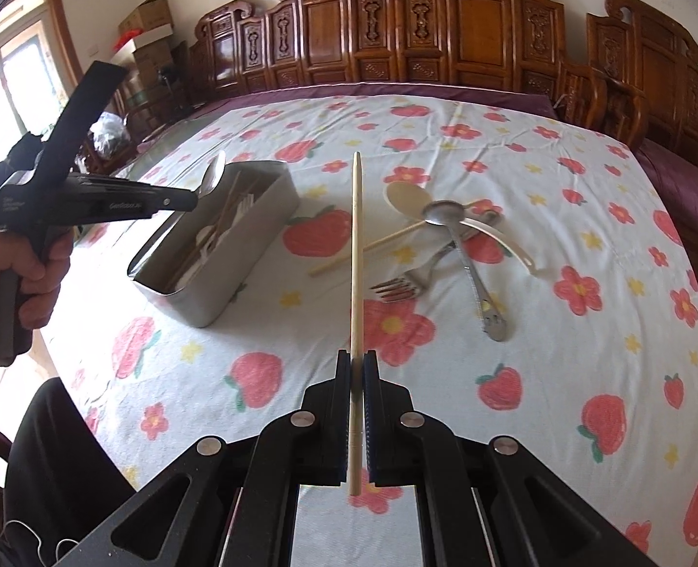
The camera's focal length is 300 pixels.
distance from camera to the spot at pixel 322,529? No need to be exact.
The spot at pixel 322,529 appears at a camera distance of 144 mm.
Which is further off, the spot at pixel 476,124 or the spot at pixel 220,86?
When the spot at pixel 476,124 and the spot at pixel 220,86 are compared by camera distance, the farther is the spot at pixel 220,86.
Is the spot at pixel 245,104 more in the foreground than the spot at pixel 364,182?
No.
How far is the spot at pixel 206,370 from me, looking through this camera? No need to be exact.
In this image, the depth of the spot at pixel 206,370 is roughly 234 mm.
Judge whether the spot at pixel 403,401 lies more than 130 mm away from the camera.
No.
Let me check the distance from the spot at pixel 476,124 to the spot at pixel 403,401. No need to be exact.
Taking depth into account, the spot at pixel 476,124 and the spot at pixel 403,401 are 525 mm apart.
